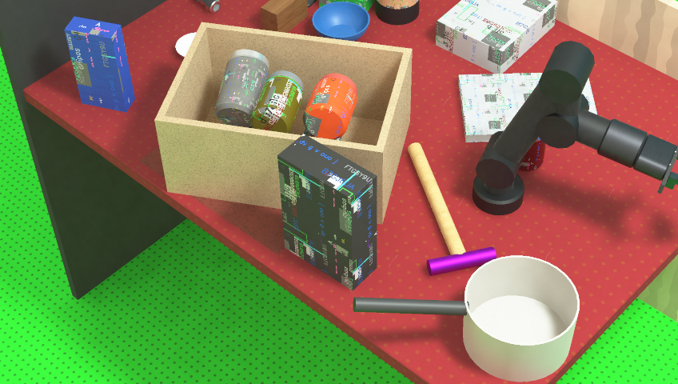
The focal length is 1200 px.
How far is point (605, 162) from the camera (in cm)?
211.6
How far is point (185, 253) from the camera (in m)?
2.83
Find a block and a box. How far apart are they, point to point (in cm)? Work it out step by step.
Block: pixel (283, 14), depth ≈ 234.4 cm
Box: pixel (494, 30), depth ≈ 228.1 cm
Gap in the image plane ≈ 40.4 cm
Depth gap = 234.4 - 228.1 = 6.3 cm
Distance = sqrt(gap in the image plane^2 + depth gap^2) = sqrt(40.4^2 + 6.3^2) = 40.9 cm
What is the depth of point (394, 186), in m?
2.09
